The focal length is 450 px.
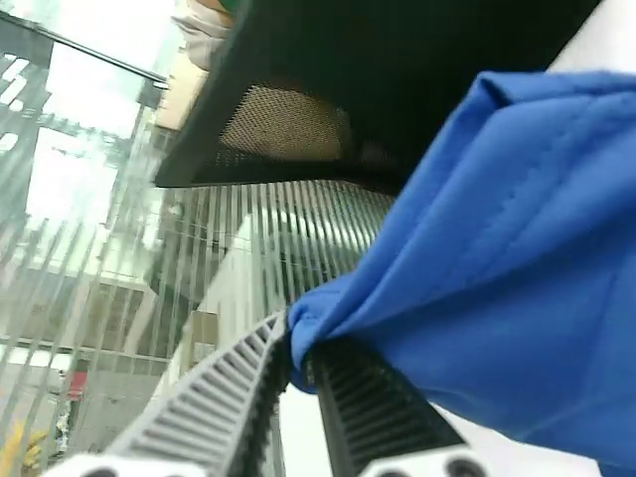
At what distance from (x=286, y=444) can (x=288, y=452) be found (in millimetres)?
12

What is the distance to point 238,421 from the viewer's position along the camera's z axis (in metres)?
0.088

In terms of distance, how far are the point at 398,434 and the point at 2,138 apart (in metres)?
1.342

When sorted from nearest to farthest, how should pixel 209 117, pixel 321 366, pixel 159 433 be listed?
pixel 159 433, pixel 321 366, pixel 209 117

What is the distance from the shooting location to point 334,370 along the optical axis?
0.107m

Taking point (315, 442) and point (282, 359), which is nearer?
point (282, 359)

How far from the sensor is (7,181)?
1.042m

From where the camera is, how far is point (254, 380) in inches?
3.93

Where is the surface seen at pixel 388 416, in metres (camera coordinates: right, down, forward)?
(0.014, 0.035, 0.090)

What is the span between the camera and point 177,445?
81 mm

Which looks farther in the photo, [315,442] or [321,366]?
[315,442]

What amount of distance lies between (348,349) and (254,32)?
1.018 feet

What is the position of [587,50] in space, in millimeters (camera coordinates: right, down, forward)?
(198, -140, 332)

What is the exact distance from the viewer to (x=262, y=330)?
12.1 centimetres

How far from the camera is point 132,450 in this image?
7.9cm

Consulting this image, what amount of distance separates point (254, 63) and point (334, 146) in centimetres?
23.6

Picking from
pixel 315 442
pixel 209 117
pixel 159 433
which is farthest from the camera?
pixel 315 442

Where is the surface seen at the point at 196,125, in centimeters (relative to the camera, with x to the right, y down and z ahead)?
(-11.7, -10.8, 42.6)

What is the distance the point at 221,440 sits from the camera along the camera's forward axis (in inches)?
3.29

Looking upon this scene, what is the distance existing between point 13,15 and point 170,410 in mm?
1819

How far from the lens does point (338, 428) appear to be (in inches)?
3.54

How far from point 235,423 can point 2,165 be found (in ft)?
4.088
